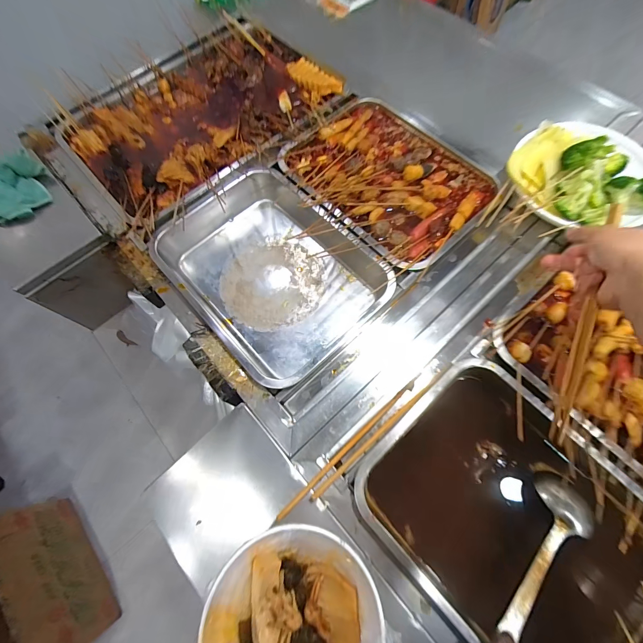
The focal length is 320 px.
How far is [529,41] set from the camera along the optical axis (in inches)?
72.50

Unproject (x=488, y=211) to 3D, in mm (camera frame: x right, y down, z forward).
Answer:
(296, -196, 576)

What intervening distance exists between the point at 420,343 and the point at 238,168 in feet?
1.633

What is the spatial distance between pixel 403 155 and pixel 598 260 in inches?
16.82

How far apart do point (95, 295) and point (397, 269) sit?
61.6 cm

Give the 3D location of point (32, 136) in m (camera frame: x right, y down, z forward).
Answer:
(-0.663, -0.425, 0.744)

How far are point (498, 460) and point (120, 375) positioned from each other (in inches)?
56.45

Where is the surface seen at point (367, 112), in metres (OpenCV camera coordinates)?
(0.102, -0.462, 0.715)

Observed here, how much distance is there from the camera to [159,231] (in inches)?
23.65

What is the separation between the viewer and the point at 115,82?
0.763 m

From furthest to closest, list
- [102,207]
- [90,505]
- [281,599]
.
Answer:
1. [90,505]
2. [102,207]
3. [281,599]

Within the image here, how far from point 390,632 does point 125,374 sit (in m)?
1.385

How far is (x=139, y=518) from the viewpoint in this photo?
45.64 inches

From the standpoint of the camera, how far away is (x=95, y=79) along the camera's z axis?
0.756 metres

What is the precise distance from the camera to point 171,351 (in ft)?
2.354

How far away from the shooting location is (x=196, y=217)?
638 millimetres

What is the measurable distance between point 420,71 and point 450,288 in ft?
2.983

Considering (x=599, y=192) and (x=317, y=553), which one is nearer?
(x=317, y=553)

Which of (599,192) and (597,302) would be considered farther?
(599,192)

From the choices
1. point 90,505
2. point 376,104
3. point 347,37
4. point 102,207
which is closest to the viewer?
point 102,207

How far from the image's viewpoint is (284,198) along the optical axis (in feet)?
2.129

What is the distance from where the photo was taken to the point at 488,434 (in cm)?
52.2

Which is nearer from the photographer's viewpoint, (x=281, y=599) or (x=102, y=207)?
(x=281, y=599)
